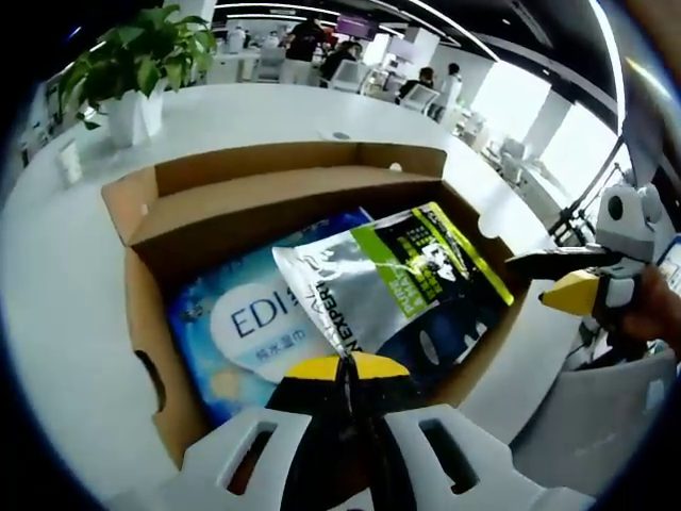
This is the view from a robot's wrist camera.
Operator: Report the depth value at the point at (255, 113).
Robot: approx. 44 centimeters
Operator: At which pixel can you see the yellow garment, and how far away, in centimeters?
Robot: not found
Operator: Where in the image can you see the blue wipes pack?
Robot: (245, 319)
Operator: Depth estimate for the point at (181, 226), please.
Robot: approx. 10 centimeters
